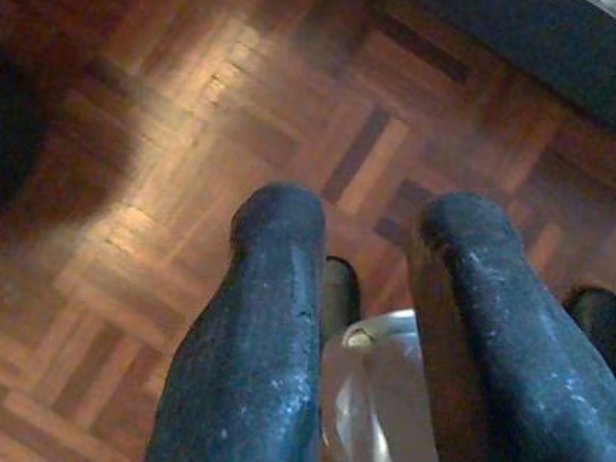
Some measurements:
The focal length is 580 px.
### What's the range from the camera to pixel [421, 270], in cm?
Depth: 8.6 cm.

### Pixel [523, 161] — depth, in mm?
Estimated at 631 mm.

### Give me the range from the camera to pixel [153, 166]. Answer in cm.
About 63.8 cm from the camera.

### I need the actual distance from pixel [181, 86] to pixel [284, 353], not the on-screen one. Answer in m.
I get 0.611 m.

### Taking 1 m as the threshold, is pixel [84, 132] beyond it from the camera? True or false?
False.

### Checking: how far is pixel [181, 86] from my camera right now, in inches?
Pixel [181, 86] sits about 24.8 in away.

